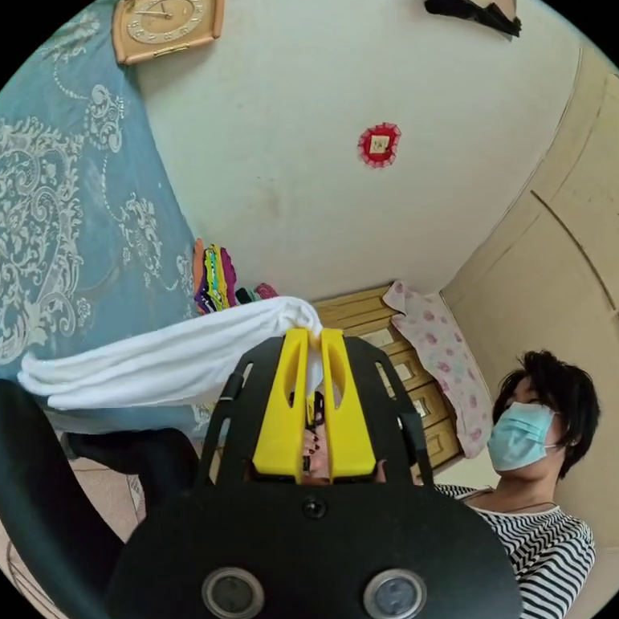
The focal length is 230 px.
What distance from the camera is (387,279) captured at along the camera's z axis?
9.780ft

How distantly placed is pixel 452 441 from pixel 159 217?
10.703 ft

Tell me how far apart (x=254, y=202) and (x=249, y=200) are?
0.047 m

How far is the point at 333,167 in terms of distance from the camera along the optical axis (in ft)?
4.734

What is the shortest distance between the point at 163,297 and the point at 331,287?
2105 mm

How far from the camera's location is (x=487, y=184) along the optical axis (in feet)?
5.881

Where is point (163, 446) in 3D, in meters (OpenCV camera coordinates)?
(-0.438, 0.389, 0.499)

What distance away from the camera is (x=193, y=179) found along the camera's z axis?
1.187 metres

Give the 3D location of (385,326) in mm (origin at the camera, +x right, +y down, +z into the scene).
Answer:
(965, 197, 2749)

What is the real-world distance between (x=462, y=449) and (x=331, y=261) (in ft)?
8.618

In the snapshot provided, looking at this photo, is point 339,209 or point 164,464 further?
point 339,209

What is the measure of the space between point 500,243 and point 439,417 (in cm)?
256.7

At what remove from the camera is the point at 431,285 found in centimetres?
349.3

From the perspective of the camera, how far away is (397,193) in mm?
1762

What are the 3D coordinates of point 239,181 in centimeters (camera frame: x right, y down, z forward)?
(-45.5, -85.0, 133.7)

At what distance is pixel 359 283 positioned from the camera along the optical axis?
2845 mm

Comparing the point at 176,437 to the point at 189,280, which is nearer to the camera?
the point at 176,437

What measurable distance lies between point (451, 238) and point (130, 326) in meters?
3.220

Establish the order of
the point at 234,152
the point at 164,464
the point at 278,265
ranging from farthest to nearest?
1. the point at 278,265
2. the point at 234,152
3. the point at 164,464

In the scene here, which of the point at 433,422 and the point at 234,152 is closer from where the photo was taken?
the point at 234,152

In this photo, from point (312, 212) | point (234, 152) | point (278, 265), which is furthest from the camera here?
point (278, 265)

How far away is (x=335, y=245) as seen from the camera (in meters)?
2.161

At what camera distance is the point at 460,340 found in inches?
105.13
